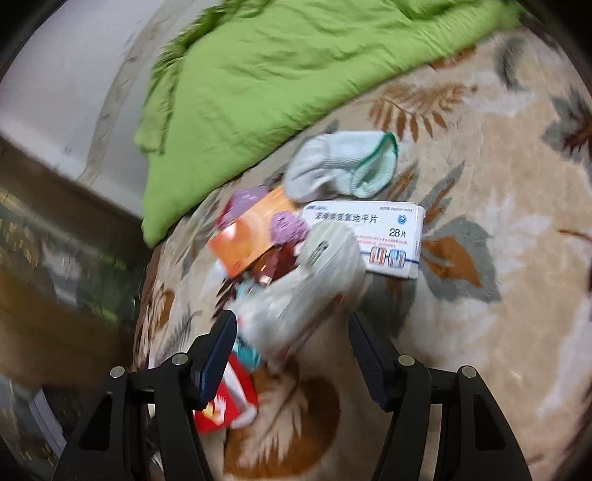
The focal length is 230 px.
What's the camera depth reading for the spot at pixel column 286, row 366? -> From the viewpoint of this photo, the spot at pixel column 286, row 366 is 6.9 inches away.
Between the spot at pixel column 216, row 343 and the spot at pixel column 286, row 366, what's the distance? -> The segment joining the spot at pixel column 216, row 343 and the spot at pixel column 286, row 366 has a length of 4.2 inches.
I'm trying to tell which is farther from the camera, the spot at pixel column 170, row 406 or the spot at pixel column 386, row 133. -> Looking at the spot at pixel column 170, row 406 and the spot at pixel column 386, row 133, the one further back is the spot at pixel column 386, row 133.
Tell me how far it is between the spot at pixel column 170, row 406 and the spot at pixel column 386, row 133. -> The distance separating the spot at pixel column 170, row 406 and the spot at pixel column 386, row 133 is roughly 8.1 inches.
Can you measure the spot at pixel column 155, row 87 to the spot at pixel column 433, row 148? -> The vector from the spot at pixel column 155, row 87 to the spot at pixel column 433, row 148 has a length of 26.4 inches.
